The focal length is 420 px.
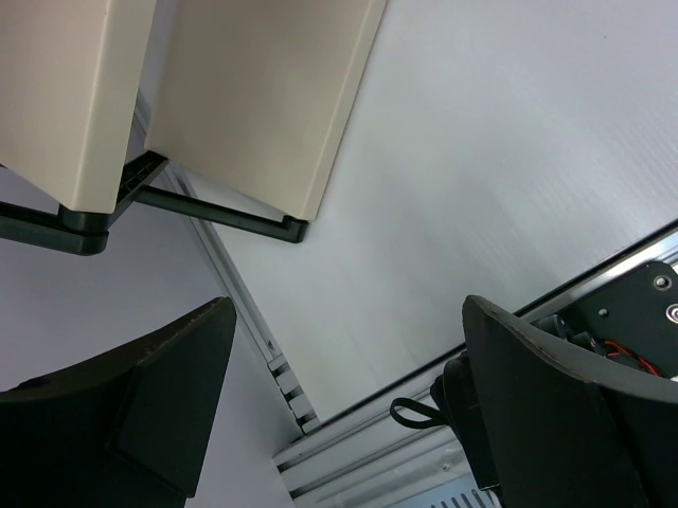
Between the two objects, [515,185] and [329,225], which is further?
[329,225]

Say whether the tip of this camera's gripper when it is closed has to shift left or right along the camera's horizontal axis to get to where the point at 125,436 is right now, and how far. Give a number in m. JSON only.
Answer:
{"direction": "left", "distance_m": 0.043}

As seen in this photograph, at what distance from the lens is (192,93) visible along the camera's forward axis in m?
0.448

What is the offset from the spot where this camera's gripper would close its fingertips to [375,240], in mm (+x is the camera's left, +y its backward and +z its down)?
(-28, -232, -32)

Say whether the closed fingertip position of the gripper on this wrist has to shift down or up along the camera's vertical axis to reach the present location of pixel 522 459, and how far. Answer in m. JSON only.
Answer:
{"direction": "down", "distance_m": 0.030}

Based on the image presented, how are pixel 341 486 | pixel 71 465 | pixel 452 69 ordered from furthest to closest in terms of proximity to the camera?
pixel 341 486
pixel 452 69
pixel 71 465

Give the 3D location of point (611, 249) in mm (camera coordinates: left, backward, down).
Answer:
(-190, -292, -4)

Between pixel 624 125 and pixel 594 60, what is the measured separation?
51 millimetres

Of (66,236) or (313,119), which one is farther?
(313,119)

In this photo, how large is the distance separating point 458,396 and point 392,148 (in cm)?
22.7

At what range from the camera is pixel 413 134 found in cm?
35.7

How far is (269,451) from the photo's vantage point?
0.457 metres

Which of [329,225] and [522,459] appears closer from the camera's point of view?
[522,459]

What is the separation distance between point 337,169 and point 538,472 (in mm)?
335

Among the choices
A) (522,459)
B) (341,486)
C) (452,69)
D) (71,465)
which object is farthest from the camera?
(341,486)

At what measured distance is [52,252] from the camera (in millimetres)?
412

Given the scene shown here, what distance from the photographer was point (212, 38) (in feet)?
1.415

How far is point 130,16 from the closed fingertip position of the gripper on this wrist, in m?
0.173

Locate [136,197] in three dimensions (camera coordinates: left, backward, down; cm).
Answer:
(16.1, -31.8, -4.4)

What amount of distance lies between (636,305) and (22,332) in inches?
19.07

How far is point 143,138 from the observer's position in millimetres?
540

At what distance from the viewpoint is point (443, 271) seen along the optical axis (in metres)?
0.352

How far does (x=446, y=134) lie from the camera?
0.344 m

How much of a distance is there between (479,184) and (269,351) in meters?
0.294

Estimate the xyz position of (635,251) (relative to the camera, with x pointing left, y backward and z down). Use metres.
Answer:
(-0.201, -0.283, -0.002)

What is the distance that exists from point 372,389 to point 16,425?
1.186 feet

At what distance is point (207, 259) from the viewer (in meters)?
0.535
